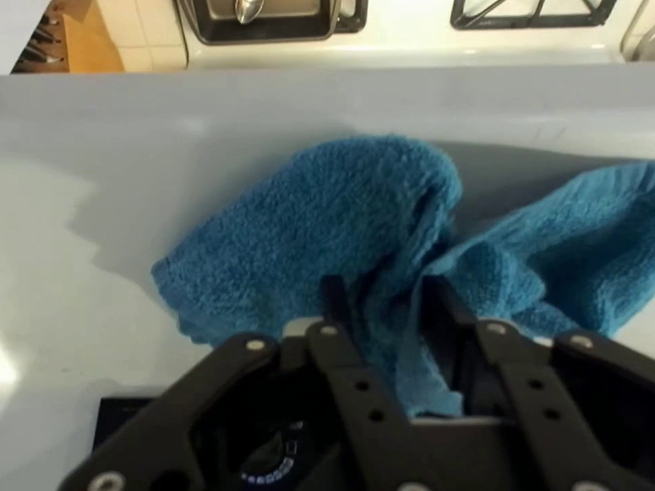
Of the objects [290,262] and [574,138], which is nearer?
[290,262]

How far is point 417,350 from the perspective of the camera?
6.50 inches

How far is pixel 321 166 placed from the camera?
176 mm

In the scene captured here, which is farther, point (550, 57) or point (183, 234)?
point (550, 57)

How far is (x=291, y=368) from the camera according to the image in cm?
11.9

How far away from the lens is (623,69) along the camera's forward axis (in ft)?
0.748

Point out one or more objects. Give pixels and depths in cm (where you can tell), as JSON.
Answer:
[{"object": "sloping white range hood", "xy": [61, 205], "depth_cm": 21.5}, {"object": "crumpled blue cloth", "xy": [293, 232], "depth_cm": 18.1}, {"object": "dial", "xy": [268, 453]}]

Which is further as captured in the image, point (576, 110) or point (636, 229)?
point (576, 110)

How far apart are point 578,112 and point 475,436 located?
0.163 metres

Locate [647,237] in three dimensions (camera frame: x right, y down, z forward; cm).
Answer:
(11.3, -0.3, 18.5)

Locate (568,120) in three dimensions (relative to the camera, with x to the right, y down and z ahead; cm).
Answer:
(9.7, -5.1, 20.9)

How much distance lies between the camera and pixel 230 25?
0.797 metres

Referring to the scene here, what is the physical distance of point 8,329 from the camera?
256mm

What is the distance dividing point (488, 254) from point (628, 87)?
11.2 centimetres

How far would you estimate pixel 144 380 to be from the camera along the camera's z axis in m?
0.280

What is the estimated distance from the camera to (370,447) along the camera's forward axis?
0.080 m

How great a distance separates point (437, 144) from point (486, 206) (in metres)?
0.039

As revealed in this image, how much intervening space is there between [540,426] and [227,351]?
0.218 feet
